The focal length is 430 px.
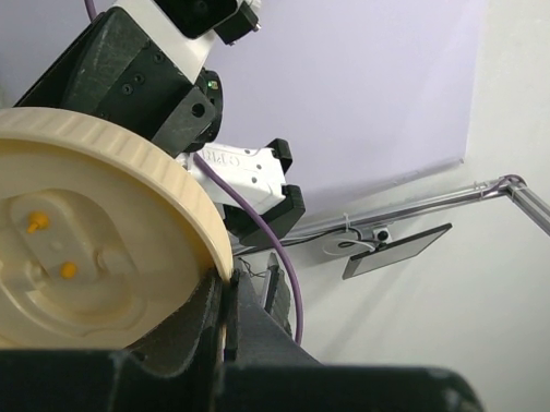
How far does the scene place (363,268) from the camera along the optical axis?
1000 mm

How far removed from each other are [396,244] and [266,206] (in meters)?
0.47

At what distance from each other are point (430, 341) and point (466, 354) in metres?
0.18

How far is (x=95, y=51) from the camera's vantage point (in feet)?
0.64

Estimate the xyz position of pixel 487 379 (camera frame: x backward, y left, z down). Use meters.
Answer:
(-1.649, -0.814, 0.669)

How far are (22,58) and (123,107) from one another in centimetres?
66.0

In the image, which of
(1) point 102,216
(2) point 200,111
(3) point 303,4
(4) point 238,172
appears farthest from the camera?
(3) point 303,4

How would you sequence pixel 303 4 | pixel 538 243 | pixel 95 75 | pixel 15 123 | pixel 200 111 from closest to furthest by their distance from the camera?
pixel 15 123 < pixel 95 75 < pixel 200 111 < pixel 303 4 < pixel 538 243

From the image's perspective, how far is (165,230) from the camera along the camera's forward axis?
0.452 ft

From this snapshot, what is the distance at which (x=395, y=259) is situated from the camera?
1.01 metres

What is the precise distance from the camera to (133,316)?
158 millimetres

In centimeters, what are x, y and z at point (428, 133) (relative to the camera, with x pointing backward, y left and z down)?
(-98.0, -34.0, -16.1)

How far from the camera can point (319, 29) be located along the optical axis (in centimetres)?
80.0

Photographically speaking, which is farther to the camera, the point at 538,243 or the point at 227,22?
the point at 538,243

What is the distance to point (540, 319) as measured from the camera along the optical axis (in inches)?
58.09

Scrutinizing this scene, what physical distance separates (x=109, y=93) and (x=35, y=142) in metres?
0.10

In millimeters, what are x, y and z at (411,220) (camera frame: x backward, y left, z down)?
(-1030, -322, 36)

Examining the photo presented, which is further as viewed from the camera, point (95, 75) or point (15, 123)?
point (95, 75)

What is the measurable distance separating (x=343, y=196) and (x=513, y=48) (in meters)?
0.46

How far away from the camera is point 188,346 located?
3.12 inches

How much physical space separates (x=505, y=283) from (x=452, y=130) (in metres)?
0.63

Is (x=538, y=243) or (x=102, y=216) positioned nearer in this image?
(x=102, y=216)

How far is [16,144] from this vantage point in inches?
4.73
